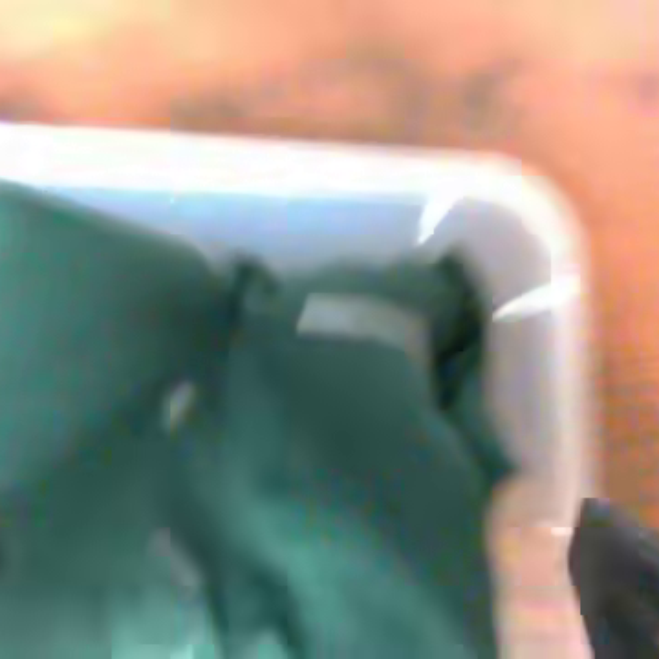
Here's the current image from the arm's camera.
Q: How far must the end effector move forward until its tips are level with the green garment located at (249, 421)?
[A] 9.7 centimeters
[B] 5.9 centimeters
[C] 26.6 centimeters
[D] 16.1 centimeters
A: B
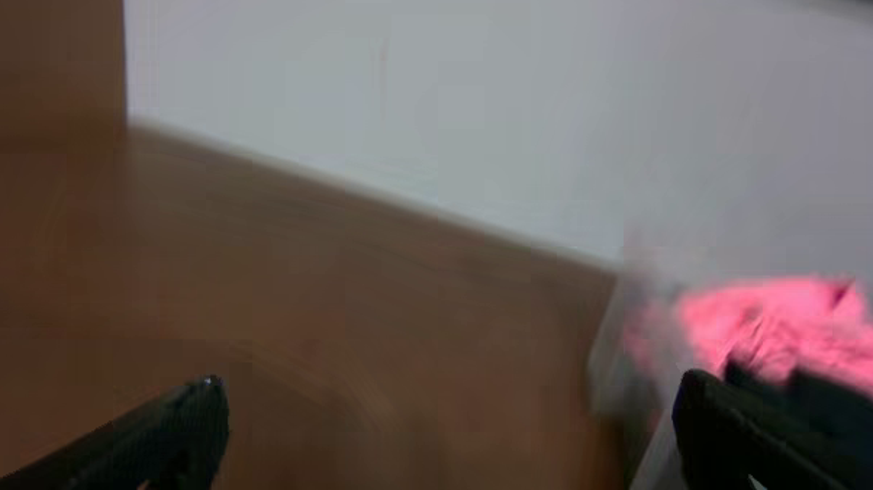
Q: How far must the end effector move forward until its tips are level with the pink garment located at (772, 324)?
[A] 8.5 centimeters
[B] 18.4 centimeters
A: B
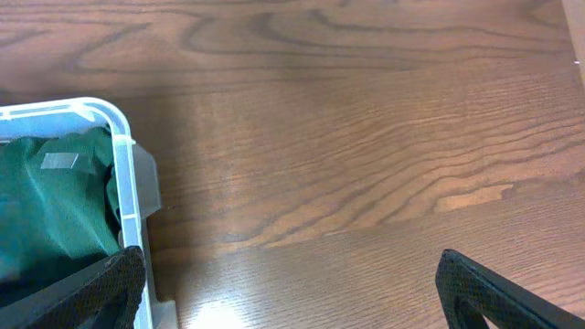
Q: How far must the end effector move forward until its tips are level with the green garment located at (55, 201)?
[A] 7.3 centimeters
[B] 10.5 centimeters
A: B
